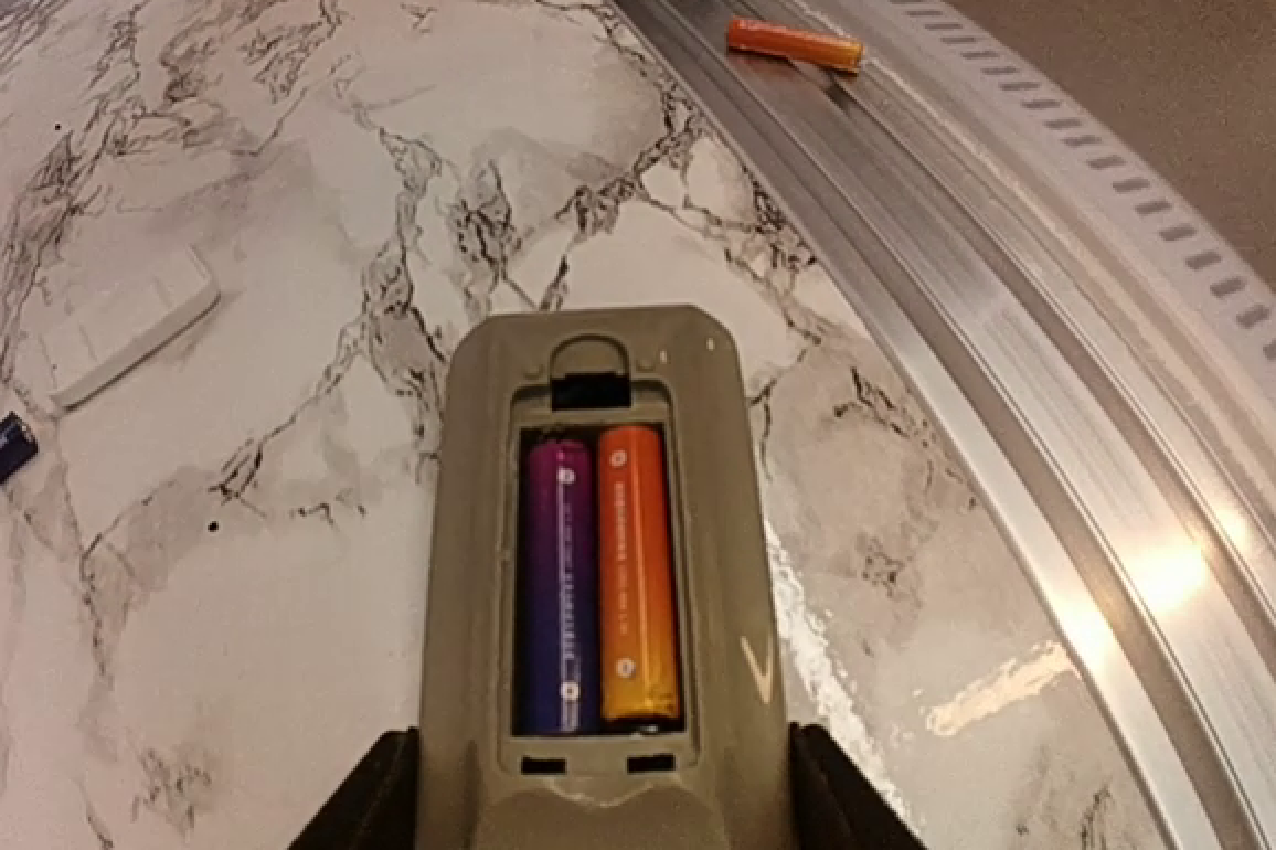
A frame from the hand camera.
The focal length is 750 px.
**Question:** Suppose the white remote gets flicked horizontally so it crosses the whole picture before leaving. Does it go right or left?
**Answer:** right

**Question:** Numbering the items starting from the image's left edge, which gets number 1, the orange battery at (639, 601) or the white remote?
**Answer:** the white remote

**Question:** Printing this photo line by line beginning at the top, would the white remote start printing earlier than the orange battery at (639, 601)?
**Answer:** yes

